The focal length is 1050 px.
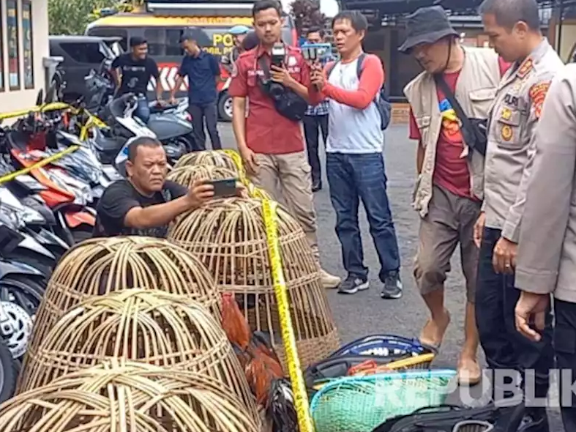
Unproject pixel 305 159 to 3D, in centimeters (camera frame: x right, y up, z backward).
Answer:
(11, 37, -683)

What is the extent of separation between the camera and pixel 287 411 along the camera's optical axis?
418 centimetres

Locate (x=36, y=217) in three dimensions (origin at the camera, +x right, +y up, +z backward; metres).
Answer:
(-1.44, -0.01, -6.04)

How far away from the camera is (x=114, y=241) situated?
3945 mm

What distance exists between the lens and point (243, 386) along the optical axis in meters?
3.34

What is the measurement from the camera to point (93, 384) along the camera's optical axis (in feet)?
7.94

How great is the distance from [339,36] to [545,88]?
9.14 ft

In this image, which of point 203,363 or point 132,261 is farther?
point 132,261

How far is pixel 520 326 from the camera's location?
323cm

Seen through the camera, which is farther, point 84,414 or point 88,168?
point 88,168

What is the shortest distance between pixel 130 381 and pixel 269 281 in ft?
8.22

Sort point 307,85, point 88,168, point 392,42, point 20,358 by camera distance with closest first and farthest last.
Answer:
point 20,358 → point 307,85 → point 88,168 → point 392,42

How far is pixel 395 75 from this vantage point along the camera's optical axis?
86.9ft

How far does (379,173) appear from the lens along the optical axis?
6.87m

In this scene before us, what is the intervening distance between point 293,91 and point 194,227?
75.4 inches

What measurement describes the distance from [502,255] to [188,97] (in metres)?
11.6

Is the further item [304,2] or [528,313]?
[304,2]

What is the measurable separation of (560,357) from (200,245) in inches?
83.7

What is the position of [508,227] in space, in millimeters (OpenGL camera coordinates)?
(744, -38, -3525)

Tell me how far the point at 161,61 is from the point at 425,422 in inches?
768

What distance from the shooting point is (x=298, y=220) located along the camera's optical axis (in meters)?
6.73

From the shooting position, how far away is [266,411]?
416 centimetres

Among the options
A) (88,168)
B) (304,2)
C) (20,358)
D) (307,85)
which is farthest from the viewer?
(304,2)
